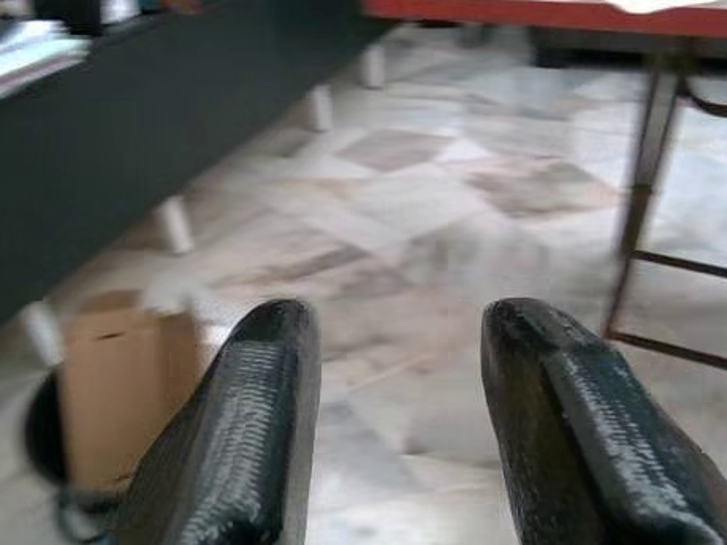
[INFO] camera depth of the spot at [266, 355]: 7.1 cm
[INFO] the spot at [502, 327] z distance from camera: 9.4 cm
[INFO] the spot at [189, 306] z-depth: 87.6 cm
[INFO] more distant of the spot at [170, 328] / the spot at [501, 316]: The spot at [170, 328]
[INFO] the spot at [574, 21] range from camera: 48.2 cm
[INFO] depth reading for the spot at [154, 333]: 89.3 cm
